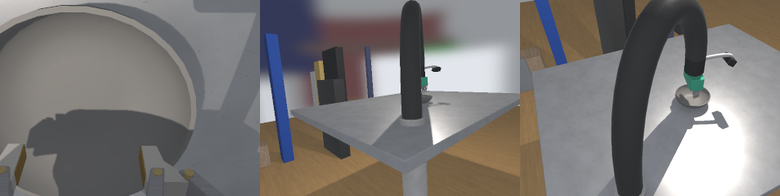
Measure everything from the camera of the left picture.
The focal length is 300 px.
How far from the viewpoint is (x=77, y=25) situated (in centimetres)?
16.7

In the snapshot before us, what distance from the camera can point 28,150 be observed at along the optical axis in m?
0.207

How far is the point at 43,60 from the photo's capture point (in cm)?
18.6

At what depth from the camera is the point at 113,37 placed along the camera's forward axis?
0.578 ft

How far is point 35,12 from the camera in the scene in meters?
0.135
